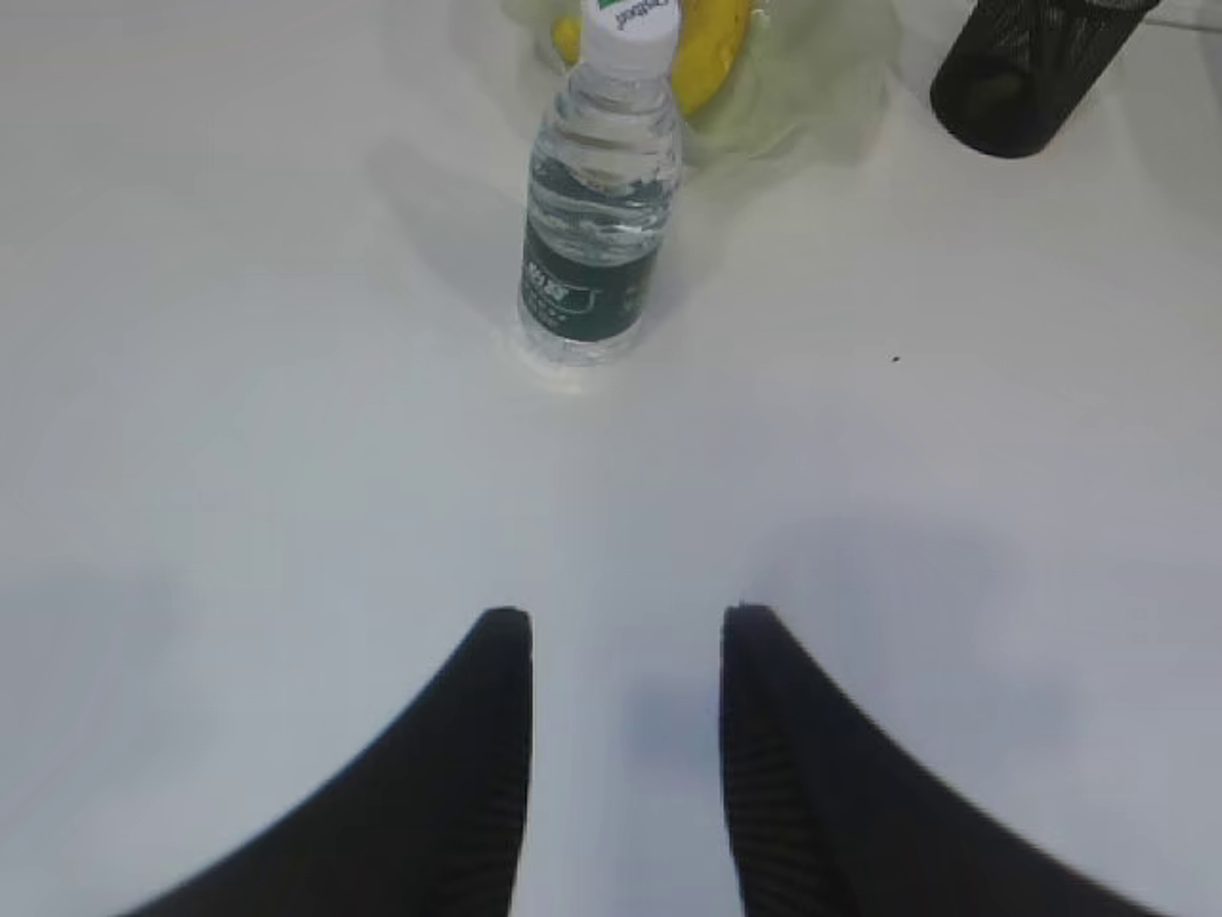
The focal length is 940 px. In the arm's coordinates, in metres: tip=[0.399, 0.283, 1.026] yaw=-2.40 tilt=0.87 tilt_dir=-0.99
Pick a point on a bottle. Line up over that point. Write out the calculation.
Bottle: pixel (602, 211)
Spot straight below the gripper: (488, 836)
Error right in the image ≈ 0.021 m
Error up in the image ≈ 0.208 m
Image right, in the arm's axes = (cos(yaw), sin(yaw)) = (cos(-2.40), sin(-2.40)) = (-0.737, -0.675)
Image up, in the arm's axes = (-sin(yaw), cos(yaw)) = (0.675, -0.737)
Move = error right × image right + error up × image up = 0.021 × (-0.737, -0.675) + 0.208 × (0.675, -0.737) = (0.125, -0.167) m
Goal = tip + move = (0.399, 0.283) + (0.125, -0.167) = (0.524, 0.116) m
Distance to move = √(0.125² + (-0.167)²) = 0.209 m
Already lined up (within 0.02 m)? 0.209 ≥ 0.02, so no
